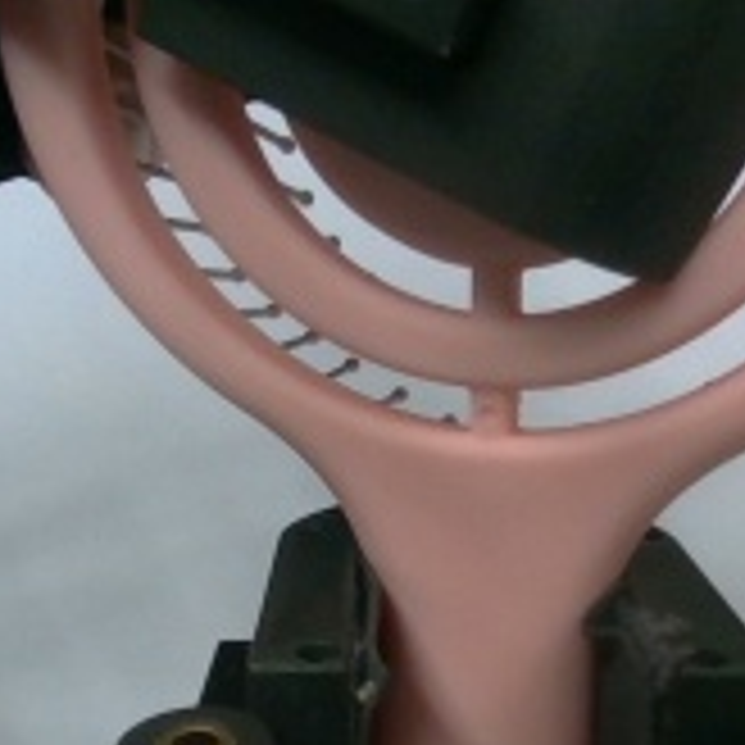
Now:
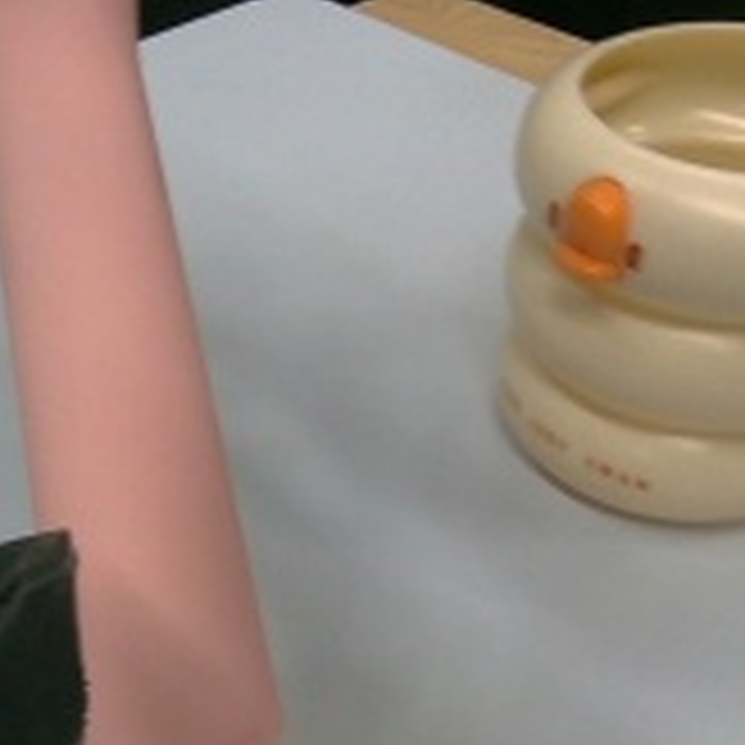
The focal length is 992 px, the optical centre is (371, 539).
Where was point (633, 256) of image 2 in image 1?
out of view
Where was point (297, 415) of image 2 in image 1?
hidden
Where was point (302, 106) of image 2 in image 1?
hidden
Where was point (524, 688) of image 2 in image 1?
out of view
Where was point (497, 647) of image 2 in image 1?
out of view
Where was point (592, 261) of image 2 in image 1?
out of view
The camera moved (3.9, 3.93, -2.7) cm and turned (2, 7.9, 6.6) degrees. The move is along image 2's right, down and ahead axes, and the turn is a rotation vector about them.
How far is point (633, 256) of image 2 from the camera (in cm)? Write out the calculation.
In image 1: out of view, so can't triangulate
Estimated depth ~ 20.8 cm
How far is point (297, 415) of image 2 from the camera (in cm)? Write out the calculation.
In image 1: hidden, so can't triangulate
Estimated depth ~ 30.2 cm
